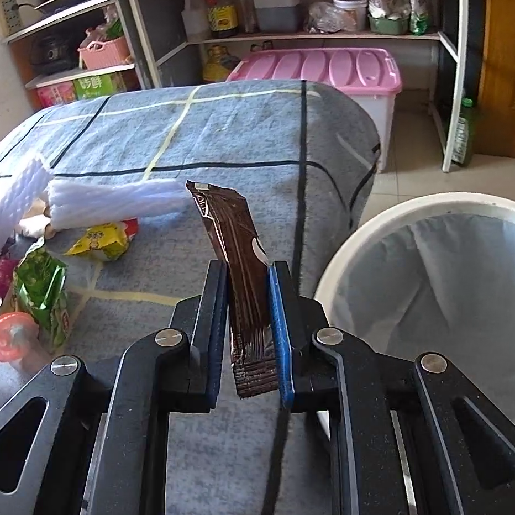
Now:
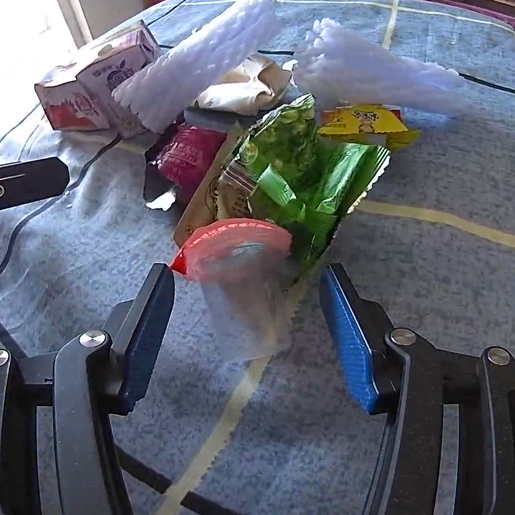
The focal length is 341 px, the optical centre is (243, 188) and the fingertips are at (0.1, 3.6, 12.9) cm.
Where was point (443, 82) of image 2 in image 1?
[160, 191]
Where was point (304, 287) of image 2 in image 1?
[61, 352]
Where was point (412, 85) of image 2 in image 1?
[128, 203]
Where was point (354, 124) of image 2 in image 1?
[86, 243]
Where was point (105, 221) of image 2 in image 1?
out of view
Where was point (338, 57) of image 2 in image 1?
[64, 203]
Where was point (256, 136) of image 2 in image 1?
[18, 267]
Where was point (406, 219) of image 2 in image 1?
[124, 301]
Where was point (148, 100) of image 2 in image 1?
out of view
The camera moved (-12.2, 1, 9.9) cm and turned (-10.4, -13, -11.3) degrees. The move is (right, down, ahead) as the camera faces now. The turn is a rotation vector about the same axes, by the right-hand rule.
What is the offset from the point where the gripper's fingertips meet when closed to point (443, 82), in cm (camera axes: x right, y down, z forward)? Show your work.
Match in image 1: (160, 191)
Lens distortion: too large to triangulate
Depth ≈ 17.0 cm
Right of the camera ≈ 11.8 cm
Down from the camera ≈ -6.3 cm
From the fingertips = (right, down, depth) - fingertips = (11.8, -6.3, 17.0) - (0.1, 3.6, 12.9) = (11.7, -9.9, 4.1) cm
Would closing now pinch that exact spot? no
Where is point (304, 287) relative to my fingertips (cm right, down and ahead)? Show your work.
Match in image 1: (61, 352)
Lens distortion: too large to triangulate
Depth ≈ 13.9 cm
Right of the camera ≈ 2.6 cm
Down from the camera ≈ 4.2 cm
From the fingertips = (right, down, depth) - fingertips = (2.6, 4.2, 13.9) - (0.1, 3.6, 12.9) = (2.5, 0.6, 1.0) cm
Would closing now pinch that exact spot? maybe
